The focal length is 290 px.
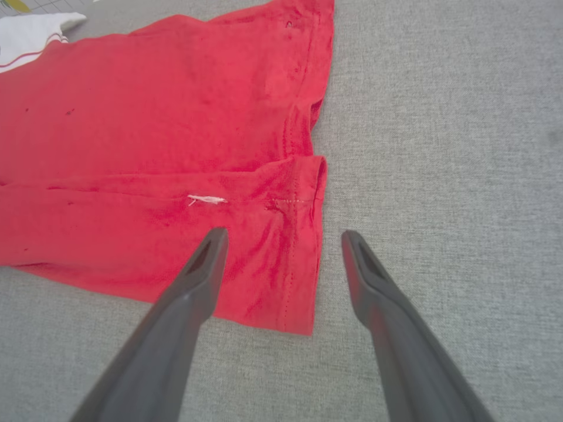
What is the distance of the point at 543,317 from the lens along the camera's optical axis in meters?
0.136

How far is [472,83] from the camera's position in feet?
0.580

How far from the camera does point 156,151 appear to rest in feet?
0.687

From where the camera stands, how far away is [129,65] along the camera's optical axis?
0.252 meters

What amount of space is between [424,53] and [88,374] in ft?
1.004

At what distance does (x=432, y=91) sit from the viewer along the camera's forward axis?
18.0 centimetres

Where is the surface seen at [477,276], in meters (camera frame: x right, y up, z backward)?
(0.098, -0.033, -0.146)

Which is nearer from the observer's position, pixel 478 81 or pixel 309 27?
pixel 478 81

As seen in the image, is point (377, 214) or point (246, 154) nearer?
point (377, 214)

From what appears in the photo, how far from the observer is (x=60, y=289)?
7.89 inches

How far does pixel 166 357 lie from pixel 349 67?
0.667ft

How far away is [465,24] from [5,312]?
0.393 m

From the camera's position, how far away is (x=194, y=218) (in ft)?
0.593

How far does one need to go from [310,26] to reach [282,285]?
18.8cm

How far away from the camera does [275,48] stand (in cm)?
21.4

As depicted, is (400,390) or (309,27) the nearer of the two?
(400,390)

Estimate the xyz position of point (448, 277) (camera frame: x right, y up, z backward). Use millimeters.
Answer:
(85, -34, -149)
